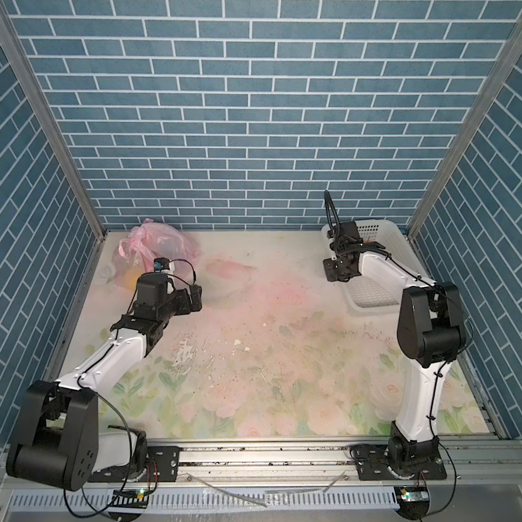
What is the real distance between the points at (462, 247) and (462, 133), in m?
0.34
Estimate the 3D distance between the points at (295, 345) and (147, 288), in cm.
48.3
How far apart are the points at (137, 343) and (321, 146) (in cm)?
78.2
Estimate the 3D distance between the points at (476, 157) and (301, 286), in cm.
63.2
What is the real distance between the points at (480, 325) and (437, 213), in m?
0.41
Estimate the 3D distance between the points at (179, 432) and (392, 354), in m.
0.62
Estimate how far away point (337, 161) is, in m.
1.05
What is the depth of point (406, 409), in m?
0.64
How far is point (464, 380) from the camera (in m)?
0.90
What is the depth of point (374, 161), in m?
1.05
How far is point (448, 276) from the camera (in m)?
1.06
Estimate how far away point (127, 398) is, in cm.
85.2
